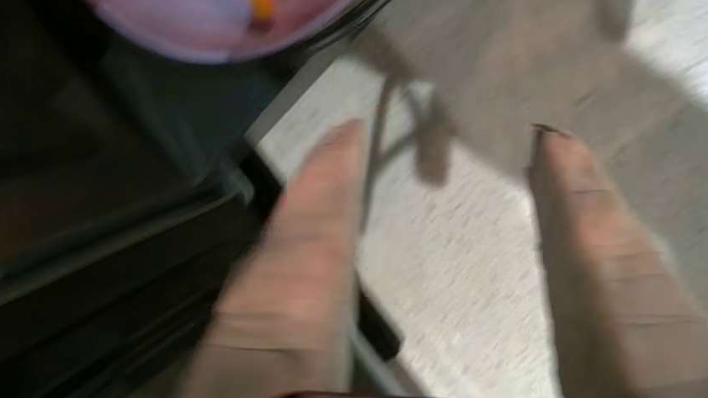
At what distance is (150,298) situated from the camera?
264 millimetres

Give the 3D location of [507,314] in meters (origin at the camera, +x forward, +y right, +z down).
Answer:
(0.291, 0.084, 0.063)

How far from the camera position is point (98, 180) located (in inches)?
10.87

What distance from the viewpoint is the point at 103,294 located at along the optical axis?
0.820 ft

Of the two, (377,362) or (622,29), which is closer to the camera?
(622,29)

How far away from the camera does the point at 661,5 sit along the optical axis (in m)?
0.21

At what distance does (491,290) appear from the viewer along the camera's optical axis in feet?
0.95

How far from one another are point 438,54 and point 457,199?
76mm

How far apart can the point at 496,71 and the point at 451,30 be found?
0.097 ft

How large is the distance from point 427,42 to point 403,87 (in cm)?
2.6

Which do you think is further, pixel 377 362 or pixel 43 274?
pixel 377 362

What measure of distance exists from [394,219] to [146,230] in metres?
0.13

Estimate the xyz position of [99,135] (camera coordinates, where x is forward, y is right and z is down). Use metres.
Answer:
(0.289, -0.132, -0.033)

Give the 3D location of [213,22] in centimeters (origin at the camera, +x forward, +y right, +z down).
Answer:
(22.2, -5.7, -7.3)

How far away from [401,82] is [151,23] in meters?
0.12

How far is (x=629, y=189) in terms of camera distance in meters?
0.24

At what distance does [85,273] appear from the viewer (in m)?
0.25

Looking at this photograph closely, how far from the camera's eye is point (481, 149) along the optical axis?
26.7 cm

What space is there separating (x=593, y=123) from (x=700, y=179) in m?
0.05

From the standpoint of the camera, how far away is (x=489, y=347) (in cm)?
30.2

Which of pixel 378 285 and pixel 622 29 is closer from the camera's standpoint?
pixel 622 29
